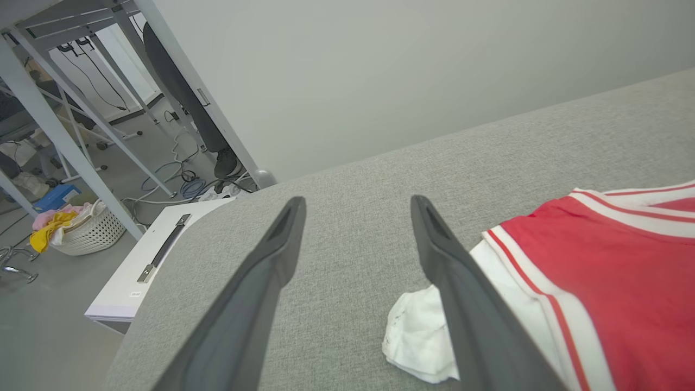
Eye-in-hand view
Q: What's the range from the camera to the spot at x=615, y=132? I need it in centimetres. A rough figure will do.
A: 26 cm from the camera.
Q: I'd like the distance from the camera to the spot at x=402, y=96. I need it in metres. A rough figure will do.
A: It's roughly 0.54 m from the lens.
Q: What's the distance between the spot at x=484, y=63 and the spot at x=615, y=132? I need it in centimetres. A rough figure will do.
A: Roughly 30 cm in a straight line.
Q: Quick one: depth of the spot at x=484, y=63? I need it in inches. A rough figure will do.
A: Maybe 20 in.
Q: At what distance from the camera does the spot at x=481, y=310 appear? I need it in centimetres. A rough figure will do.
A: It's roughly 6 cm from the lens.
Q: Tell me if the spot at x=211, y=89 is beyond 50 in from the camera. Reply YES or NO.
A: NO
